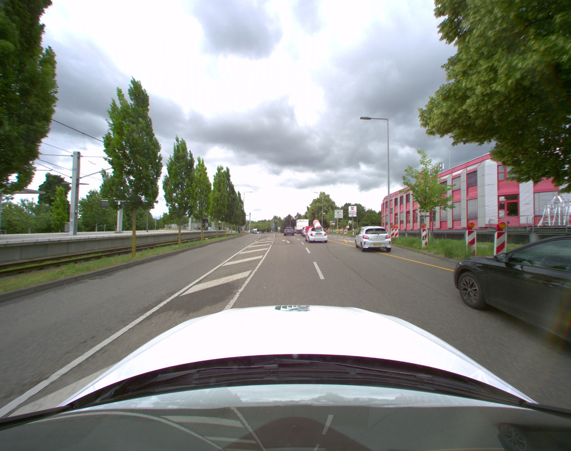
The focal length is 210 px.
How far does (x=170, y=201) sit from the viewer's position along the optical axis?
16.1 m

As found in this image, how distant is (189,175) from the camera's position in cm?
1578

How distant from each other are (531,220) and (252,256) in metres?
23.6

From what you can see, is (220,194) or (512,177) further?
(220,194)

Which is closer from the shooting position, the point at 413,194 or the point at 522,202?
the point at 413,194

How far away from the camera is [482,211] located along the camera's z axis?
67.8ft

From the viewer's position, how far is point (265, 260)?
9328mm

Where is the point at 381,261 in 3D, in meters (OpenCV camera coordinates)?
(3.77, 1.52, 8.73)

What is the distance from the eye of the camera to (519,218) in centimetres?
1870

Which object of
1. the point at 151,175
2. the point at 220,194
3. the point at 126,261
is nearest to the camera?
the point at 126,261

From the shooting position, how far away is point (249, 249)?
1383 cm

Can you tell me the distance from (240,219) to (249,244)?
2748 centimetres

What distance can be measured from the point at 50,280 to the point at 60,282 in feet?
0.65

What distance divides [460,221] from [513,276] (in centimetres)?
2597

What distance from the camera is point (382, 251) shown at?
1233 cm

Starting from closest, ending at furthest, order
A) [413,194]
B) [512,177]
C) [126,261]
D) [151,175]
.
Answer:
[512,177], [126,261], [151,175], [413,194]

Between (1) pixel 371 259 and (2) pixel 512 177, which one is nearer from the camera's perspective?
(2) pixel 512 177

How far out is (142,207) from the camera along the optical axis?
11.2 m

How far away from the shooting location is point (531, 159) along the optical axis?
646cm

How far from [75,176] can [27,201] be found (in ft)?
59.4

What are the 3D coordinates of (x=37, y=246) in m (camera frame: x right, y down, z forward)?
(-13.92, 1.21, 11.81)

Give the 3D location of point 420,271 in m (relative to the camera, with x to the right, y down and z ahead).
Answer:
(4.20, 1.50, 6.84)

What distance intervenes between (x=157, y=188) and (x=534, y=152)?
15.0m
